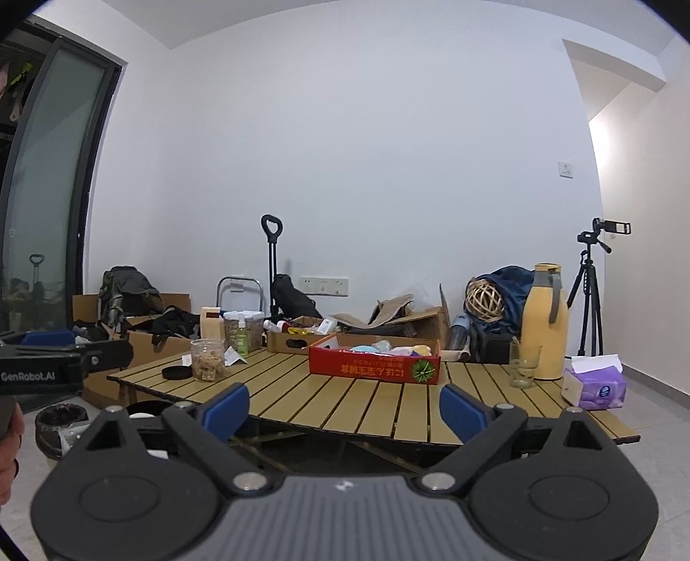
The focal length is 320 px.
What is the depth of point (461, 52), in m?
1.324
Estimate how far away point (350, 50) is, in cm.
145.7
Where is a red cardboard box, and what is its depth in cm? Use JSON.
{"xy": [331, 357], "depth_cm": 78.5}
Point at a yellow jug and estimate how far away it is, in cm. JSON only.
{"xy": [544, 314], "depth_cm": 72.1}
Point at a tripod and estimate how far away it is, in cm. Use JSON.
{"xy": [588, 273], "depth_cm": 105.9}
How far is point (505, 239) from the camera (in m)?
1.404
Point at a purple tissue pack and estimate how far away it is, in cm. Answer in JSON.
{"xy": [602, 388], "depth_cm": 48.9}
